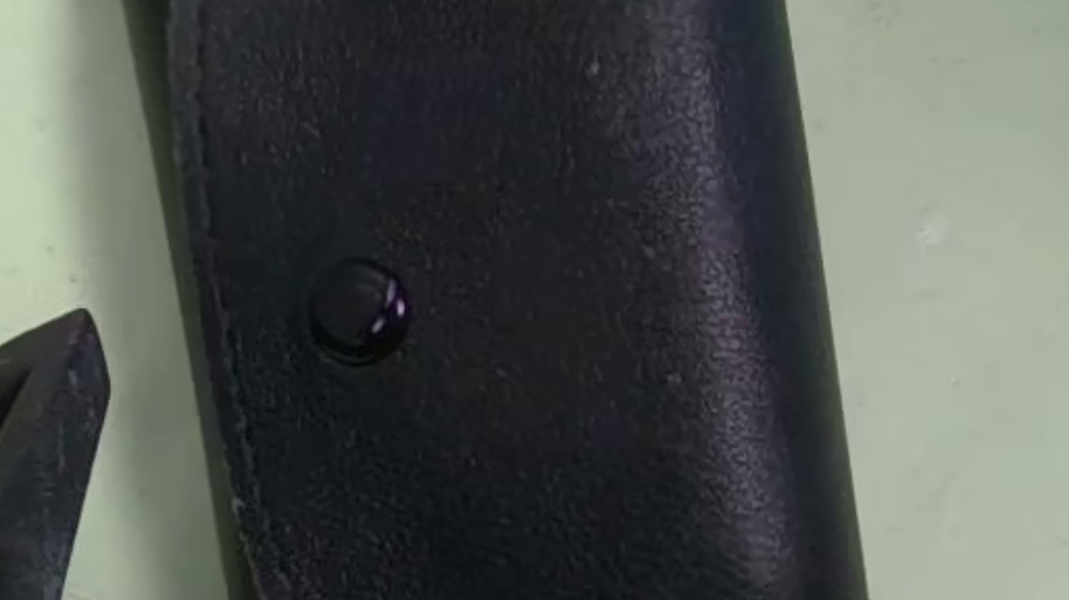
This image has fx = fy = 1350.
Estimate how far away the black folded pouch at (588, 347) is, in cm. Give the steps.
Actual size ~ 6.4 cm
Edge pixels: (205, 412), (826, 308)
Size in pixels = sqrt((826 - 205)**2 + (412 - 308)**2) = 630 px
Distance = focal length * actual size / size in pixels = 1350 * 6.4 / 630 = 13.7 cm
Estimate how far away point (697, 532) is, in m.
0.13
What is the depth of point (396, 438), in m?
0.13
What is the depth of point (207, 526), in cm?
16.3
